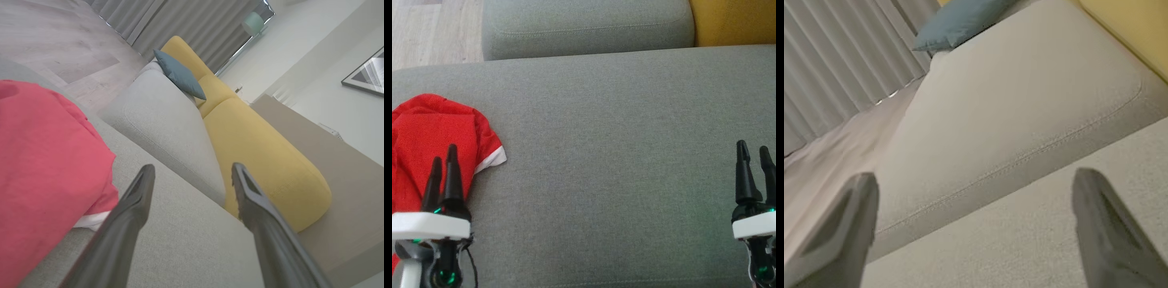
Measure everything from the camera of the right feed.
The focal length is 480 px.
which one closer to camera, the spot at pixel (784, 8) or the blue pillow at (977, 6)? The blue pillow at (977, 6).
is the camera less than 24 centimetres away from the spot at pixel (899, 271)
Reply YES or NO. NO.
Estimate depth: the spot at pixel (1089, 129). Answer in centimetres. 65.0 centimetres.
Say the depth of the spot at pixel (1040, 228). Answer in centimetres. 40.0 centimetres.
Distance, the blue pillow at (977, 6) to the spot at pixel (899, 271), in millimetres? 1408 millimetres.
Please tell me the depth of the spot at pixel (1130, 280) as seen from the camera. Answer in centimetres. 8.0 centimetres.
